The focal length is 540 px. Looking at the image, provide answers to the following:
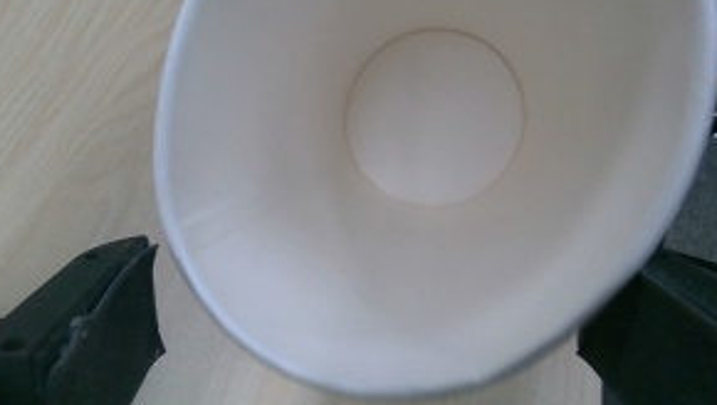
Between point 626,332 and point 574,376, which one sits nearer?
point 626,332

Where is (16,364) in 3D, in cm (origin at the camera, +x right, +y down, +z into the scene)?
(-3.9, 1.8, 5.7)

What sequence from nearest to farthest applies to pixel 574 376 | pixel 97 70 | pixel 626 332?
1. pixel 626 332
2. pixel 574 376
3. pixel 97 70

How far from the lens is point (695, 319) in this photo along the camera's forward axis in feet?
0.224

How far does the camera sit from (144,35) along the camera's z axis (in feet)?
1.014

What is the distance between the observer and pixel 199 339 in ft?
0.712

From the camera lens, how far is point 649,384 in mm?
77

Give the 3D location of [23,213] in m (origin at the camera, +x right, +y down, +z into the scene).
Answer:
(-0.155, 0.005, 0.235)

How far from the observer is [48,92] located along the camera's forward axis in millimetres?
275

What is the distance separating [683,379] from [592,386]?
18.1 centimetres

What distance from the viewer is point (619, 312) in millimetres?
81

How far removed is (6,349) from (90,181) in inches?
8.35

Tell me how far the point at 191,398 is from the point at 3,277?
0.099 m

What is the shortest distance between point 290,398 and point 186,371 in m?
0.043

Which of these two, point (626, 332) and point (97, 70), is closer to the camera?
point (626, 332)

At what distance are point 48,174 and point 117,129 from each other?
0.041 m

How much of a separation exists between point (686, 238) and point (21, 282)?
1.179 meters

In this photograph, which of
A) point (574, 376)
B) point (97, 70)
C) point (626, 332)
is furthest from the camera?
point (97, 70)

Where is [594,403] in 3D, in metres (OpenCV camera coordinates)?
(0.099, 0.085, 0.228)

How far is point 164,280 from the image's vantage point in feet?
0.754

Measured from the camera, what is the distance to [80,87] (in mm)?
281

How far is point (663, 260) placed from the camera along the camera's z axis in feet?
0.258
